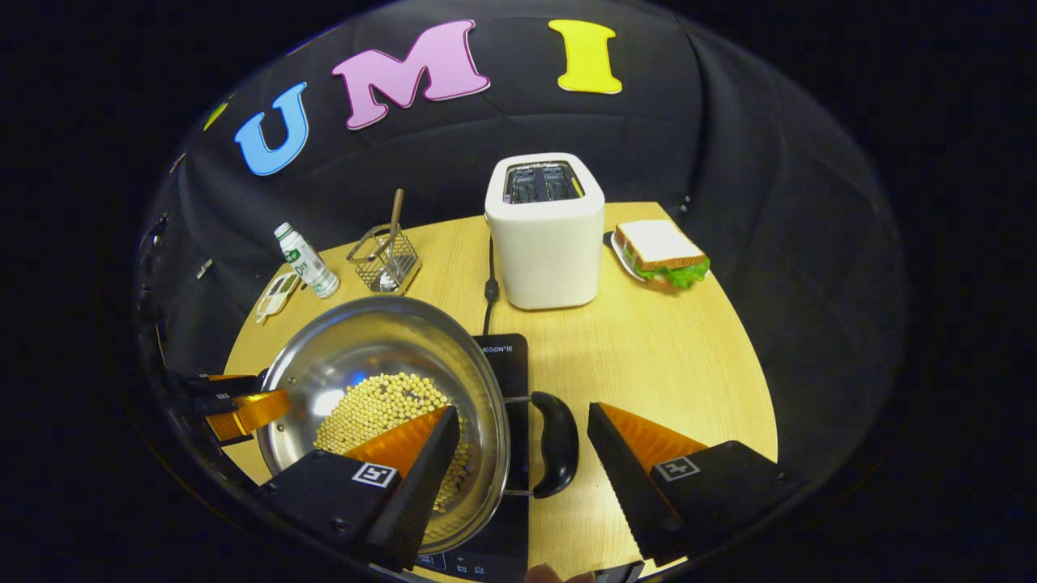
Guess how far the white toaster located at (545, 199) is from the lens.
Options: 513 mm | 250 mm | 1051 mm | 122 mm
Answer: 250 mm
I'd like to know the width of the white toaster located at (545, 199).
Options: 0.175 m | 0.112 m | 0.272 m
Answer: 0.112 m
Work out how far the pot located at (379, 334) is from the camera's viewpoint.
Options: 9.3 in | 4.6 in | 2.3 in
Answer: 9.3 in
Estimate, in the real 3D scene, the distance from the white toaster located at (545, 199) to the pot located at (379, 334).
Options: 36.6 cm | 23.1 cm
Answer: 23.1 cm
